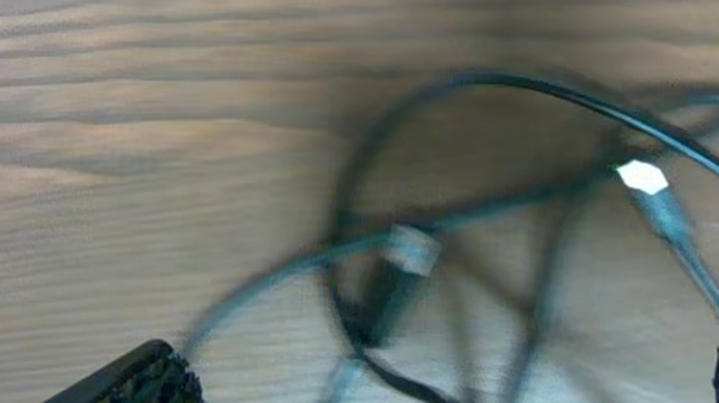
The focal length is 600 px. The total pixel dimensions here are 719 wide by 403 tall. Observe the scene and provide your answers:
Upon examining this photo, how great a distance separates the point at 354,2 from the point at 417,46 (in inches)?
1.15

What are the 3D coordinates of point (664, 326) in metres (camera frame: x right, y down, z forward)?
(0.101, 0.042, 0.187)

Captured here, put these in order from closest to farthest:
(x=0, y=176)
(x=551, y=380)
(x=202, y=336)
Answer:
(x=551, y=380) < (x=202, y=336) < (x=0, y=176)

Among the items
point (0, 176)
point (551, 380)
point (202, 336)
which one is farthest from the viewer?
point (0, 176)

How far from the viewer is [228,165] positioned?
220 mm

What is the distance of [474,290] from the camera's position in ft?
0.65

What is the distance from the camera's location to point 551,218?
7.76 inches

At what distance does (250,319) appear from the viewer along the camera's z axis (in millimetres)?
212

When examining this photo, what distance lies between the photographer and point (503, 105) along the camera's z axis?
0.672 ft

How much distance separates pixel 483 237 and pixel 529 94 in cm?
5.3

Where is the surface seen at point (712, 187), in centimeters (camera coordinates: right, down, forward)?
(12.1, -0.4, 18.8)

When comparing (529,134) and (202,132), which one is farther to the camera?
(202,132)

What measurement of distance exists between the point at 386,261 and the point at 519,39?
0.09 meters

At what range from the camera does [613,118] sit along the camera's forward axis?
194mm

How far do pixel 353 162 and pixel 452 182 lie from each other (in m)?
0.04

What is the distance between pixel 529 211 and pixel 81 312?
15.8 cm

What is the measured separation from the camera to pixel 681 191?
0.19 m

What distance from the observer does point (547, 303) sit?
0.20 meters

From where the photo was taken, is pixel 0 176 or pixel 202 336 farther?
pixel 0 176

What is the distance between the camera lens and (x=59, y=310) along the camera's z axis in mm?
225

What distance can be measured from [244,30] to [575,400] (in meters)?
0.17

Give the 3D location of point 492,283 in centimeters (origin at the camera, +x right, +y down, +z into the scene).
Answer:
(4.5, 2.7, 19.9)

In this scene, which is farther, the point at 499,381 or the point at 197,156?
the point at 197,156
